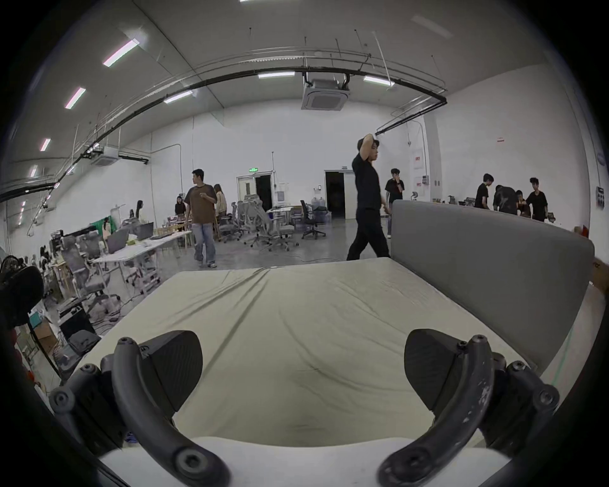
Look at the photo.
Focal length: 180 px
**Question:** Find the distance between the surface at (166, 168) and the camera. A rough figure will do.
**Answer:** I'd say 6.05 metres.

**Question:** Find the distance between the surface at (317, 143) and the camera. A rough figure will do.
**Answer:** I'd say 6.35 metres.

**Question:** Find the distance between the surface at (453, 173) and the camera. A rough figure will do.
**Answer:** I'd say 4.92 metres.

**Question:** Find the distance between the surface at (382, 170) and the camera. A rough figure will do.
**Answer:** I'd say 6.71 metres.

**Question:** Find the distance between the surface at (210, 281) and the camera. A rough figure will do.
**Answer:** I'd say 1.24 metres.

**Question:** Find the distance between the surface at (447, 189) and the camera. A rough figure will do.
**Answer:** I'd say 5.39 metres.

